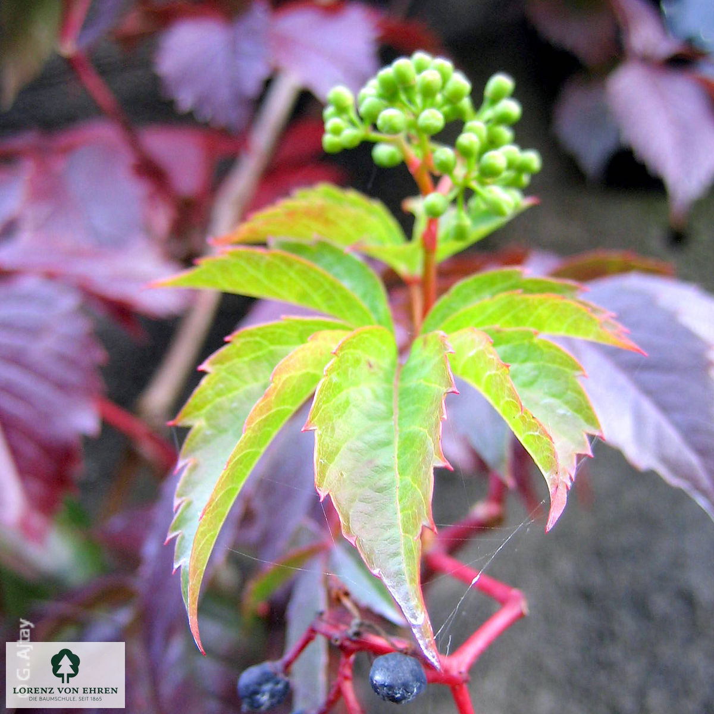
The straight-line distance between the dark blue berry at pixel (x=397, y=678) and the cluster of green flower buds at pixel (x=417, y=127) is 7 cm.
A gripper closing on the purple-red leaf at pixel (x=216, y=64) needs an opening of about 3 cm.
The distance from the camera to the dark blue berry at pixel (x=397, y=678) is 10 cm.
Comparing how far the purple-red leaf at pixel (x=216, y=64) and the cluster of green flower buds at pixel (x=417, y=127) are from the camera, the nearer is the cluster of green flower buds.
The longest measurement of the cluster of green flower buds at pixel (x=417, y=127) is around 3 cm.
